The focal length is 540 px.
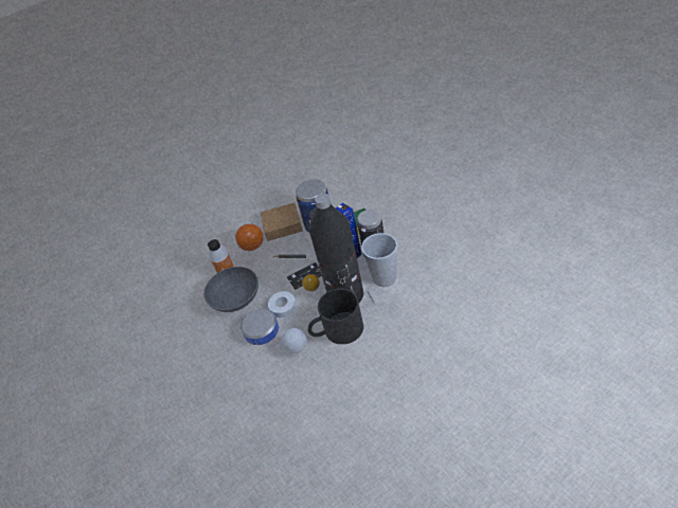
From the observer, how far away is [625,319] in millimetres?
1144

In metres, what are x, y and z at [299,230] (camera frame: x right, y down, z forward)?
(-0.110, -0.066, 1.494)

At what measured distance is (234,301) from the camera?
1.36 m

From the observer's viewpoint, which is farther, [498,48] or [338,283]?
[498,48]

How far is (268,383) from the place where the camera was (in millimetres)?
1181

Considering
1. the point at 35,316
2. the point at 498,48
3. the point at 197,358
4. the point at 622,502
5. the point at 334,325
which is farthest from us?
the point at 498,48

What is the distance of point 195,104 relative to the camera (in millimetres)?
2107

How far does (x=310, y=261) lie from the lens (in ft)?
4.64

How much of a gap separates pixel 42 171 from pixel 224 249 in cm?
100.2

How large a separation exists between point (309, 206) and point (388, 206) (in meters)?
0.24

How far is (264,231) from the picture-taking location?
147.5 cm

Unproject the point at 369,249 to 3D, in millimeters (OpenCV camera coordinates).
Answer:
(72, -11, 1292)

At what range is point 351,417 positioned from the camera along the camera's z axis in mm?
1094

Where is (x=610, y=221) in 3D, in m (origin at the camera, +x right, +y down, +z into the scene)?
(0.672, -0.080, 1.338)

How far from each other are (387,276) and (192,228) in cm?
64.0

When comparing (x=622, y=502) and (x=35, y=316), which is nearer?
(x=622, y=502)

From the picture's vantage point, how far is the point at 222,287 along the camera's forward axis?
4.556 feet

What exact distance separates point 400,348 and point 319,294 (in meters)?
0.26

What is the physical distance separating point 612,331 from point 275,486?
0.75 m

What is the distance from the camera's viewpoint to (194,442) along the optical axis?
111.3 cm

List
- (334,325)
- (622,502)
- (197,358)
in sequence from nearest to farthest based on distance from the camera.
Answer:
(622,502), (334,325), (197,358)

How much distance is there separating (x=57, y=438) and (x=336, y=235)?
74.9 cm
